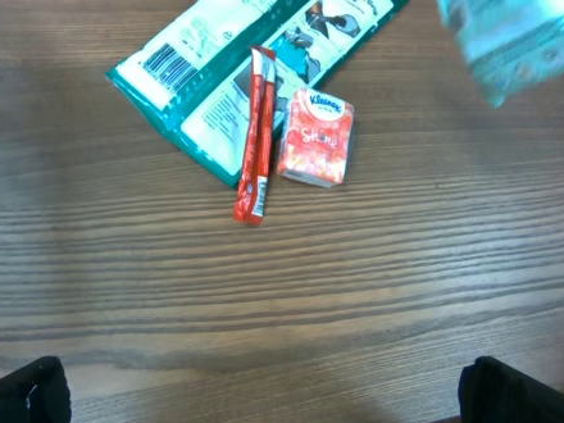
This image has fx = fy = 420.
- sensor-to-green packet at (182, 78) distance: 35 cm.
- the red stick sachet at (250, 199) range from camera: 34 cm.
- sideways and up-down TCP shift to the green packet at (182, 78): Left 7 cm and up 3 cm.
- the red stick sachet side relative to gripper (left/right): Left.
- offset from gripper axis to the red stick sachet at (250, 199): Left 2 cm and down 5 cm.
